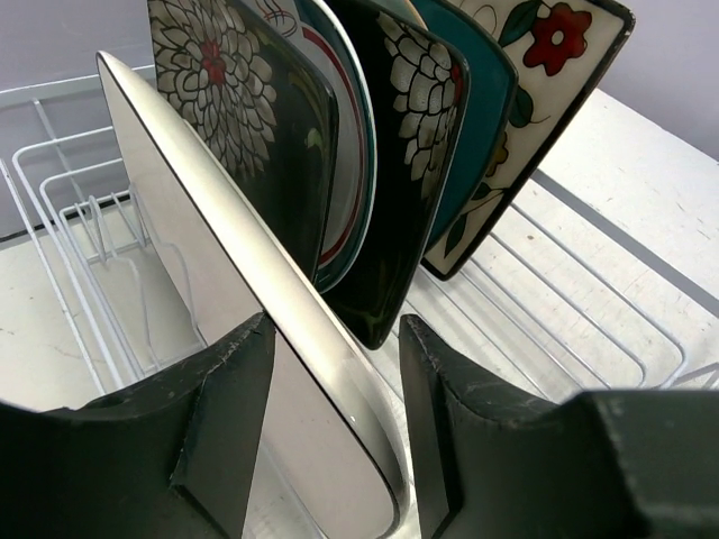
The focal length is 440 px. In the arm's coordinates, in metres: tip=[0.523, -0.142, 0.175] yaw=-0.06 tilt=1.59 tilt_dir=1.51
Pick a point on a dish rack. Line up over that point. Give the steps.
Dish rack: pixel (520, 311)
Where the gripper would land: (296, 468)
Gap right in the picture ~ 0.181 m
Gap up in the picture ~ 0.139 m
Picture right, in the arm's axes = (cos(yaw), sin(yaw)) = (cos(-0.06), sin(-0.06)) = (0.998, -0.060)
Picture up, in the arm's axes = (-sin(yaw), cos(yaw)) = (0.060, 0.998)
Move = gap right * picture right + gap up * picture up = 0.181 * (0.998, -0.060) + 0.139 * (0.060, 0.998) = (0.189, 0.128) m
New position = tip + move = (0.523, -0.142) + (0.189, 0.128) = (0.712, -0.014) m
Distance to move = sqrt(0.189**2 + 0.128**2) = 0.228 m
Already lined up (within 0.02 m)? 0.228 >= 0.02, so no
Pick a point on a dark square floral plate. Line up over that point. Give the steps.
Dark square floral plate: pixel (258, 103)
Where the gripper would land: (296, 468)
Gap right in the picture ~ -0.046 m
Gap up in the picture ~ 0.141 m
Picture right, in the arm's axes = (cos(yaw), sin(yaw)) = (cos(-0.06), sin(-0.06)) = (0.998, -0.060)
Picture up, in the arm's axes = (-sin(yaw), cos(yaw)) = (0.060, 0.998)
Move = gap right * picture right + gap up * picture up = -0.046 * (0.998, -0.060) + 0.141 * (0.060, 0.998) = (-0.037, 0.143) m
New position = tip + move = (0.523, -0.142) + (-0.037, 0.143) = (0.486, 0.001) m
Distance to move = sqrt((-0.037)**2 + 0.143**2) = 0.148 m
Already lined up (within 0.02 m)? 0.148 >= 0.02, so no
